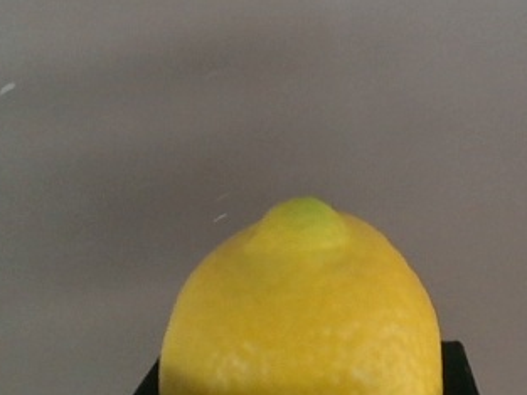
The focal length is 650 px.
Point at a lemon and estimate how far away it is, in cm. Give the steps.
Position in the image: (302, 350)
Endpoints: (160, 366), (440, 366)
Size in the image = 440 - 160 = 280 px
Real size ≈ 5.6 cm
Depth = focal length × real size / size in the image = 650 × 5.6 / 280 = 13.0 cm
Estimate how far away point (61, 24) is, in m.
0.406
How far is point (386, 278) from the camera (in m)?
0.138
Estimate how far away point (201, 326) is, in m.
0.129
